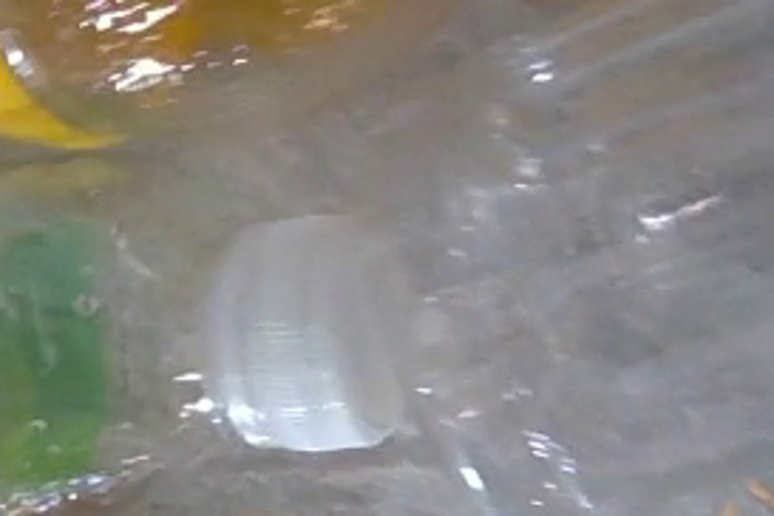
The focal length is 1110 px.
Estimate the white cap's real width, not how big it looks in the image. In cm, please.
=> 2.7 cm
